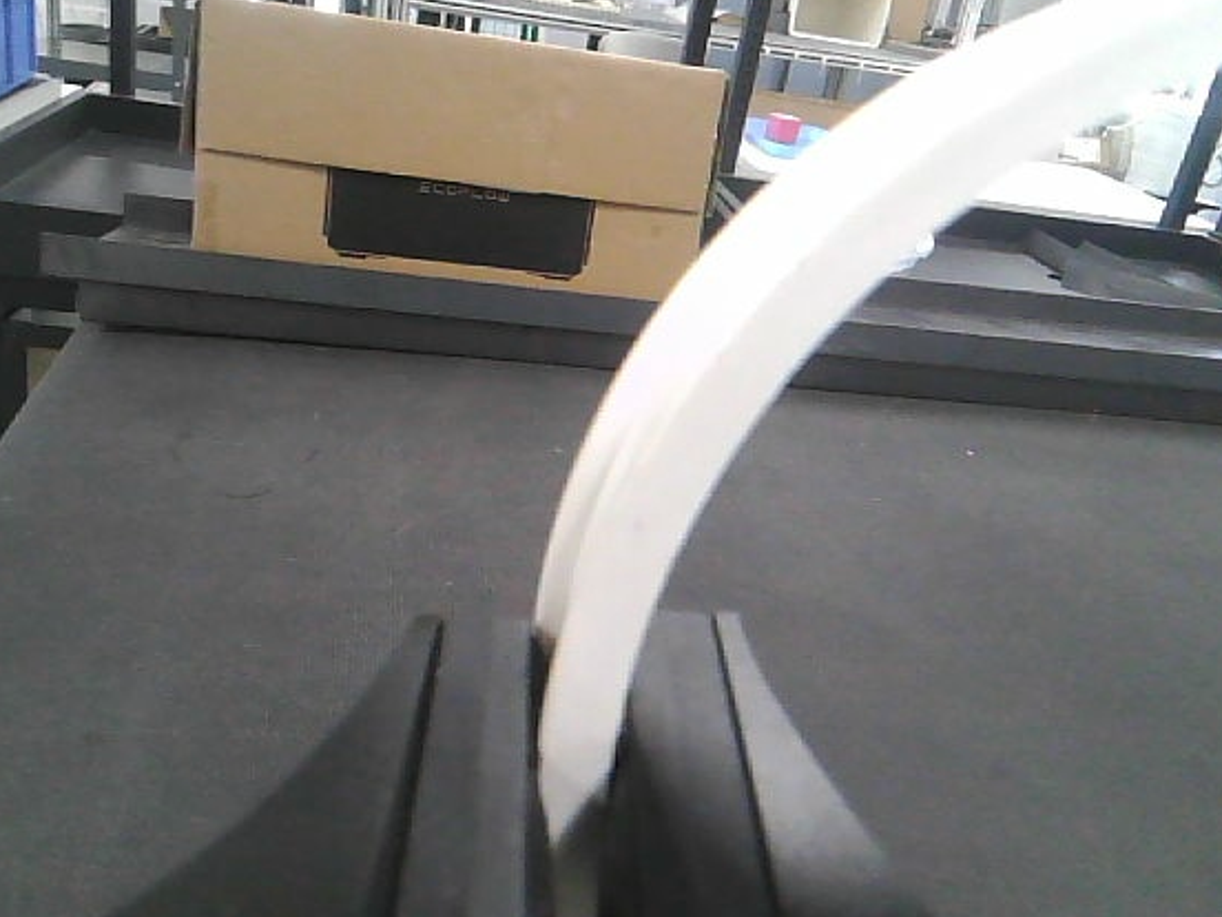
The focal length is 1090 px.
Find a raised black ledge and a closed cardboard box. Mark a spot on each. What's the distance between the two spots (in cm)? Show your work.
Raised black ledge: pixel (317, 271), depth ≈ 93.6 cm
Closed cardboard box: pixel (450, 116), depth ≈ 93.3 cm
Offset across the image ≈ 17.5 cm
Depth offset = 93.6 - 93.3 = 0.3 cm
Total distance = √(offset across the image² + depth offset²) = √(17.5² + 0.3²) = 17.5 cm
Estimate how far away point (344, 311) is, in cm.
96.0
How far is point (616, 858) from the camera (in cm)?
8.2
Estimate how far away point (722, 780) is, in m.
0.084
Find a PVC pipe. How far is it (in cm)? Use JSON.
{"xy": [846, 193], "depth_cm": 8.6}
